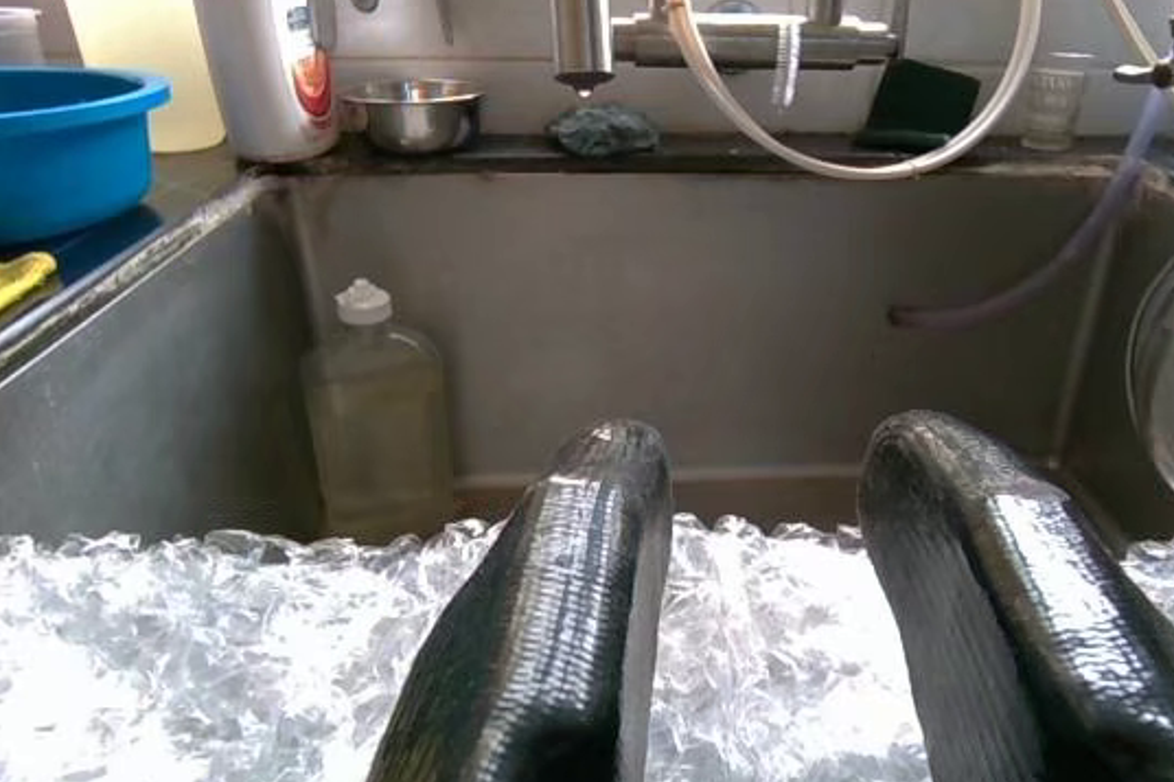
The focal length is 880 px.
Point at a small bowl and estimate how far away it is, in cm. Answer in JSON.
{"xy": [419, 117], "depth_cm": 51.1}
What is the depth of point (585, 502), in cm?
7.3
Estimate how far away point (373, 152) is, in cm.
52.3
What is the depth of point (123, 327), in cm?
34.4
